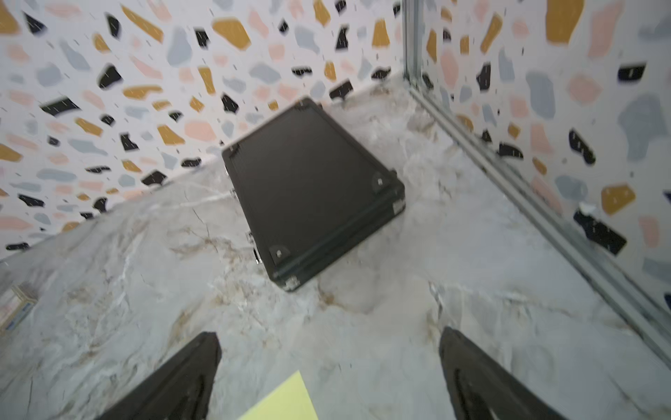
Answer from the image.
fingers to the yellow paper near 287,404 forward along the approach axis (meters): 0.082
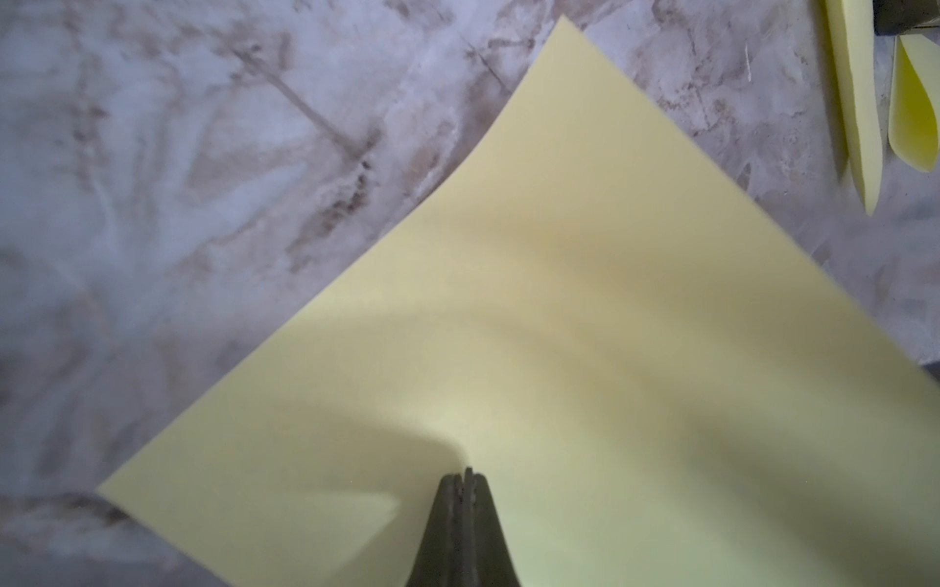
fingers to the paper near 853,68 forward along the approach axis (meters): 0.165
